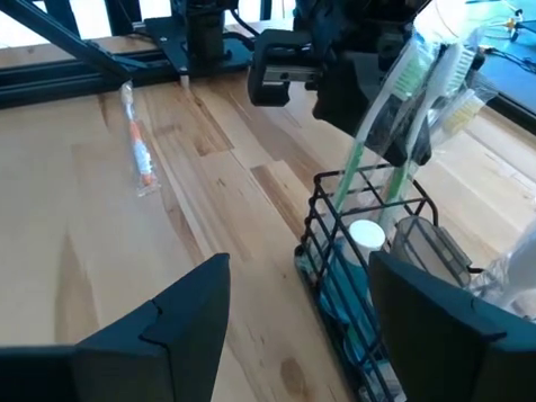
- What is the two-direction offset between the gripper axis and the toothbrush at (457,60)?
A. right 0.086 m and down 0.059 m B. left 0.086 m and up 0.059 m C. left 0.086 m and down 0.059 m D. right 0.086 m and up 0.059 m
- D. right 0.086 m and up 0.059 m
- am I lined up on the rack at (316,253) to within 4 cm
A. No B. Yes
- A. No
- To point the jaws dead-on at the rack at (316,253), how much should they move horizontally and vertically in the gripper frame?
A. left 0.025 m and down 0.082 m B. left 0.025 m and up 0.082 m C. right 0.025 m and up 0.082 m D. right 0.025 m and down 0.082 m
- D. right 0.025 m and down 0.082 m
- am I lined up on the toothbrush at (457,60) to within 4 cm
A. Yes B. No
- B. No
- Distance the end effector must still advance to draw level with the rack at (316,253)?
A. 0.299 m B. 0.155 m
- B. 0.155 m
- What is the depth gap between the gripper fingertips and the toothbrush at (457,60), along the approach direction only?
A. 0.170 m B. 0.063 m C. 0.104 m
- C. 0.104 m
